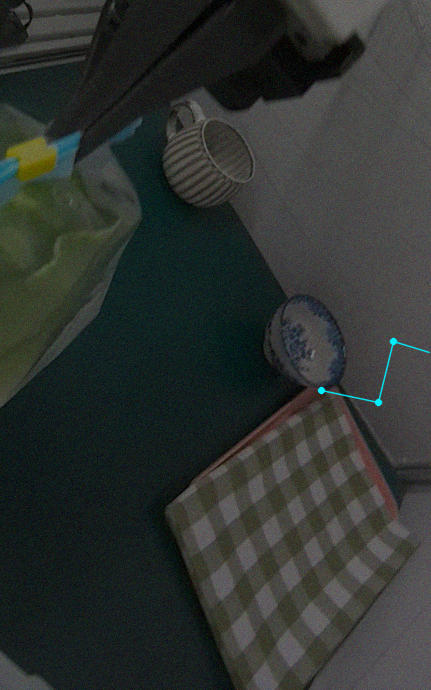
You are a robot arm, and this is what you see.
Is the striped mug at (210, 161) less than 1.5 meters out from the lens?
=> Yes
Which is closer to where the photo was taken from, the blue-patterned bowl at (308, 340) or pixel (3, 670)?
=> Pixel (3, 670)
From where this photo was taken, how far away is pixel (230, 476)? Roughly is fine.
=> ~0.63 meters
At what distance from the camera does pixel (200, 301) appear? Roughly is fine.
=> ~0.68 meters
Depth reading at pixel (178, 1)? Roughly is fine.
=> ~0.17 meters
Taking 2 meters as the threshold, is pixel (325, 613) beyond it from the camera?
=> No
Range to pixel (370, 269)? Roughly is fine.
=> ~0.75 meters
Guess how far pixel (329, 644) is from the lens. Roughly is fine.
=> ~0.67 meters
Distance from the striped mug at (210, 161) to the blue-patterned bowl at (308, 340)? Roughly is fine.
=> ~0.27 meters
